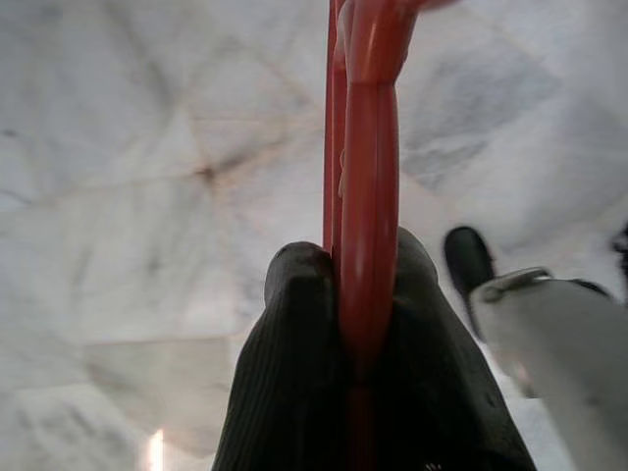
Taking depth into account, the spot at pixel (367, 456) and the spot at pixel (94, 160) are 92.9 cm apart.
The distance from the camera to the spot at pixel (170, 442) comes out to 85.0 cm.
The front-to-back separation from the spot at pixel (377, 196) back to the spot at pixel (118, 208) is 76.4 cm.
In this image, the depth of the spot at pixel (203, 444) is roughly 83.6 cm.
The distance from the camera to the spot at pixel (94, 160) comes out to 83.7 cm.
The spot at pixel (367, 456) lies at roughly 6.0 cm from the camera.
